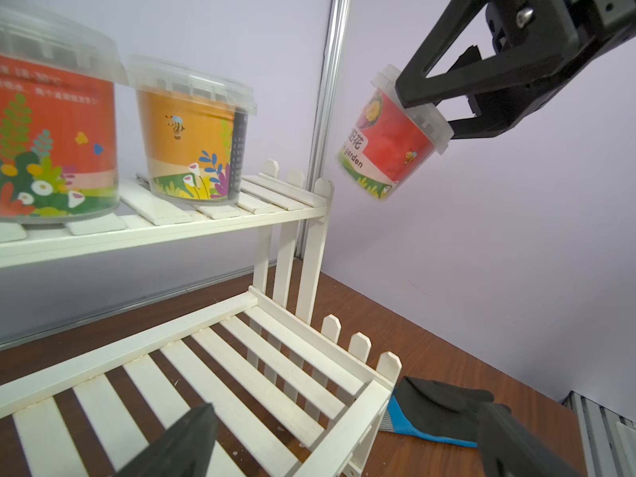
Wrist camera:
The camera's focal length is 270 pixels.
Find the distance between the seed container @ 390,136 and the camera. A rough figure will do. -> 18 cm, roughly.
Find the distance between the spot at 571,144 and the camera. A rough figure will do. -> 43 cm, roughly.
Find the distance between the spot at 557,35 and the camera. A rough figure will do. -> 12 cm, roughly.
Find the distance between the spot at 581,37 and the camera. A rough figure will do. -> 13 cm, roughly.
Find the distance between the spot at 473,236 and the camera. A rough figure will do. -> 54 cm, roughly.
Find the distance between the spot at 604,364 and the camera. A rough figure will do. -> 43 cm, roughly.
